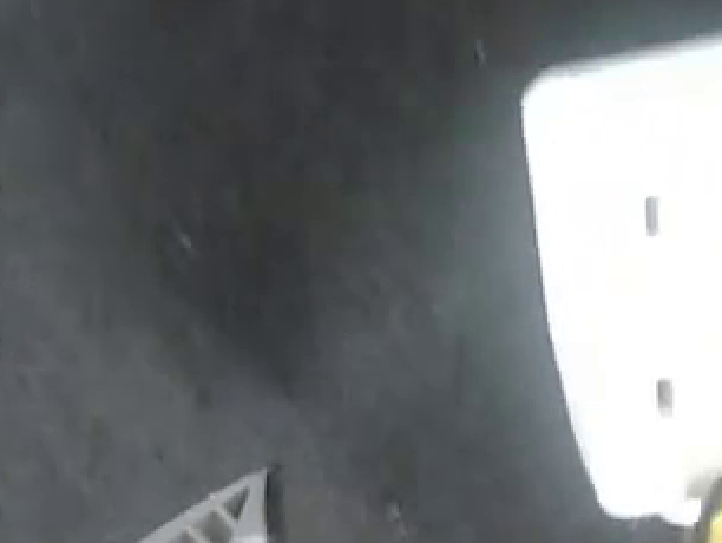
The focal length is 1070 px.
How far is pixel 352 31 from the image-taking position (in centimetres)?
11.5

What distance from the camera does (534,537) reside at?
13.8 cm

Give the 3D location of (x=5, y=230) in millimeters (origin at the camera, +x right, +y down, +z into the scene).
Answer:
(-40, -5, 122)

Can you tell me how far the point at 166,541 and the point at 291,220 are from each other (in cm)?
3.8

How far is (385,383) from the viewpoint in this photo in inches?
5.12

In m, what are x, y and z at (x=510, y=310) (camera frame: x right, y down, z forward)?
(0.018, 0.005, 0.127)

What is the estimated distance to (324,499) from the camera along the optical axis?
13.6cm

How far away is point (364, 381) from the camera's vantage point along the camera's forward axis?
0.130 m

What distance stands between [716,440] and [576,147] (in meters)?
0.039

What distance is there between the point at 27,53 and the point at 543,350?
67mm

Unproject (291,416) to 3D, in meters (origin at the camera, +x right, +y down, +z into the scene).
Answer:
(-0.009, 0.018, 0.131)

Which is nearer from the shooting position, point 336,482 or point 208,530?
point 208,530

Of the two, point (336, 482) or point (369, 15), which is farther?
point (336, 482)

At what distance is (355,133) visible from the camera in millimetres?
119

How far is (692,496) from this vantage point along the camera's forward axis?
0.126 metres

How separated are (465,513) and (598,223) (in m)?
0.045

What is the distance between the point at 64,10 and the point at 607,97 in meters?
0.056

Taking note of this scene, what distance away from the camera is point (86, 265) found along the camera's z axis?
4.89 inches

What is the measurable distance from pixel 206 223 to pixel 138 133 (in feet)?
0.040

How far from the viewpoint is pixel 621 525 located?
13.8 centimetres
